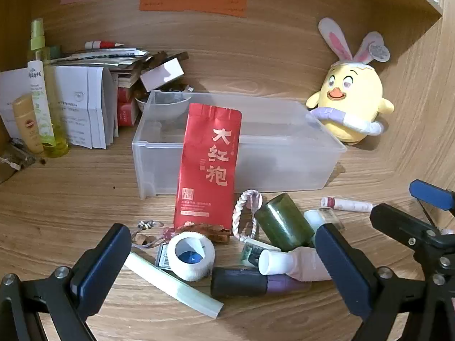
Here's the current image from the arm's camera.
A guess about which side of the red tea pouch the yellow plush chick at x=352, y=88 is on turned out incorrect. Which side was guessed, right or left? left
If the red tea pouch and the green jar exchange spots in this image, where does the red tea pouch sit relative to the green jar, right or left? right
If a sheet were pulled sideways across the picture so it covered the white tape roll before the green jar, which side would it come from, right or left? left
If the lens is focused on the white tape roll, should I tell the photographer to turn the focus farther or nearer to sharpen the yellow plush chick? farther
To keep the yellow plush chick from colliding with the white tape roll, which sideways direction in the image should it not be moved, left or right? left
First claim: the yellow plush chick is closer to the camera than the white tape roll. Second claim: the white tape roll is closer to the camera than the yellow plush chick. Which should be accepted, the second claim or the first claim? the second claim
